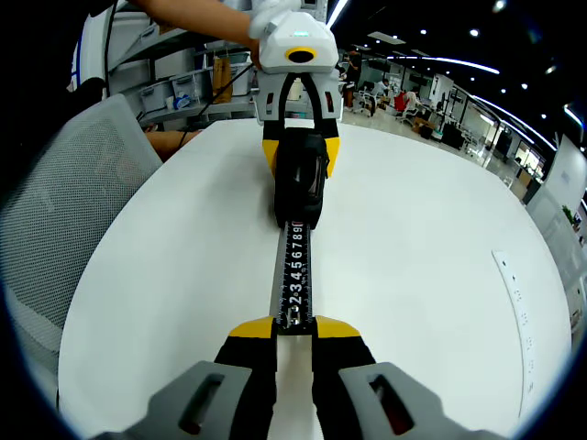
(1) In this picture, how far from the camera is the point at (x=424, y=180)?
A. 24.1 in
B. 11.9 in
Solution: B
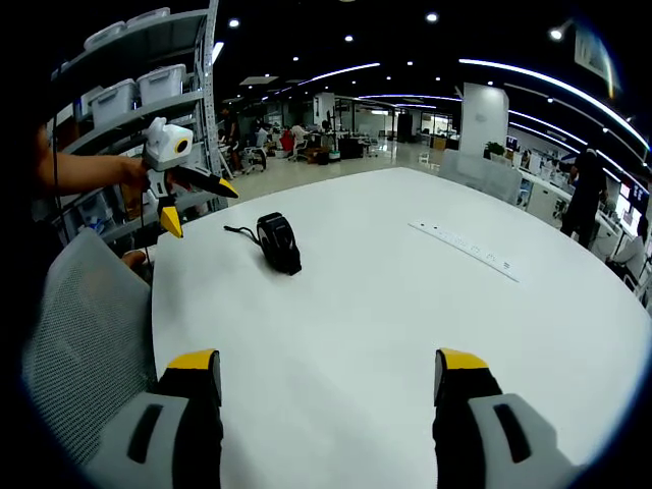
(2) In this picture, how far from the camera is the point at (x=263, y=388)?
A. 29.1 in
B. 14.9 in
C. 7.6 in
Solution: C
